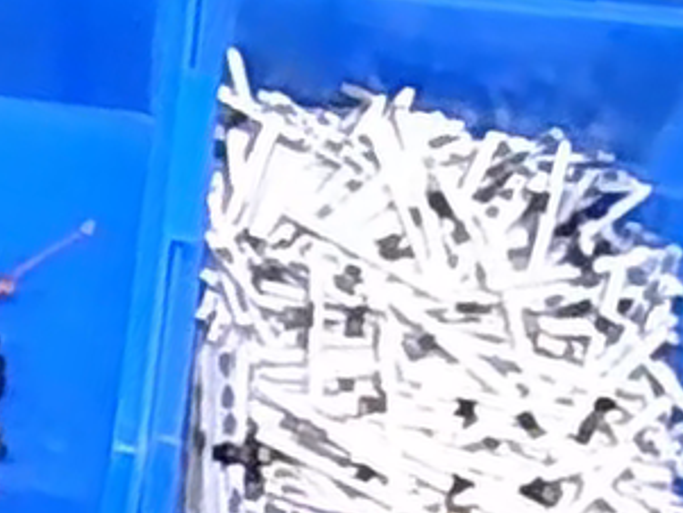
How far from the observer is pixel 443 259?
349 mm

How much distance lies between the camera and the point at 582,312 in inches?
13.95

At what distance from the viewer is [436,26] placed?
0.366 m

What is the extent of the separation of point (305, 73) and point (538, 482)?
0.111 meters

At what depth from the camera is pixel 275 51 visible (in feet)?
1.229

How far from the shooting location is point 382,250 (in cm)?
35.0

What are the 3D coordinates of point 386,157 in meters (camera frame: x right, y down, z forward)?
(0.010, -0.022, 0.355)

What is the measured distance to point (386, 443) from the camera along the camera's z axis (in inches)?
13.22

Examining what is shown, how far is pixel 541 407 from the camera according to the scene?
0.343 meters

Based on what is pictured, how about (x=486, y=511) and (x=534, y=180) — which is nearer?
(x=486, y=511)

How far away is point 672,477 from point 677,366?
0.028 m

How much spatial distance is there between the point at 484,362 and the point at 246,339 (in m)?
0.051

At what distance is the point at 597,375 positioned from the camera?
1.144ft

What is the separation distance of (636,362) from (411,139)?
0.224 ft

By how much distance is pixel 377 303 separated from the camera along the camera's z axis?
34.5 cm

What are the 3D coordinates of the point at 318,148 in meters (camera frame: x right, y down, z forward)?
(-0.005, -0.024, 0.354)

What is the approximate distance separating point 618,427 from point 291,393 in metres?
0.068

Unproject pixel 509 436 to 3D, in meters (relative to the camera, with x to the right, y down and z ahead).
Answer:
(0.034, 0.037, 0.339)

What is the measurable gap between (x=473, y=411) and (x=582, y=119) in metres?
0.088
